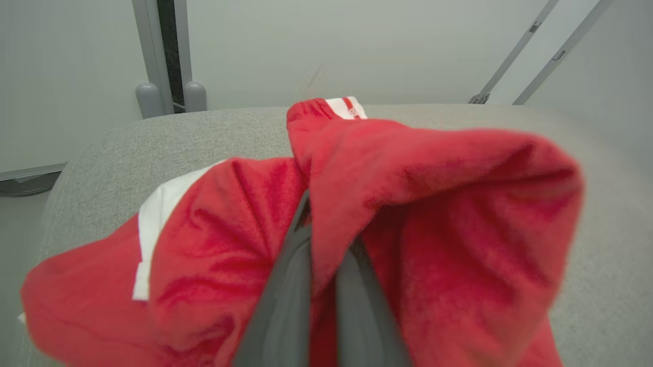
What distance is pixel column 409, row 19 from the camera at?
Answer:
about 57.0 cm
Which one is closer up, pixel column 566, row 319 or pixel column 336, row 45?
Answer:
pixel column 566, row 319
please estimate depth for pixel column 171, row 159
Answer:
about 22.8 cm
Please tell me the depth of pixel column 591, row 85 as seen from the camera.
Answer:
about 68.5 cm
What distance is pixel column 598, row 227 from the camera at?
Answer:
about 28.1 cm
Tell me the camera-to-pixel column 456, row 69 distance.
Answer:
about 79.1 cm
